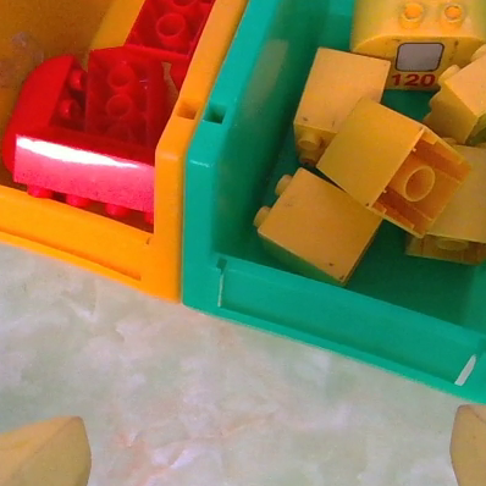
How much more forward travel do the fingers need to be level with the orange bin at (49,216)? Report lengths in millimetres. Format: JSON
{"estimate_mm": 107}
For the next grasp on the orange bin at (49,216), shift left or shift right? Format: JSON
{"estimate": "left"}
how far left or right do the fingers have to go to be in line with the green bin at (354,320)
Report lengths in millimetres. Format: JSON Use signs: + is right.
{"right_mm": 31}
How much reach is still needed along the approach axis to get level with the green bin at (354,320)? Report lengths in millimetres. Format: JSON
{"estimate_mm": 70}
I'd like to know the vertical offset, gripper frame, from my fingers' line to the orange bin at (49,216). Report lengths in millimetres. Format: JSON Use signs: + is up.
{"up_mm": 4}
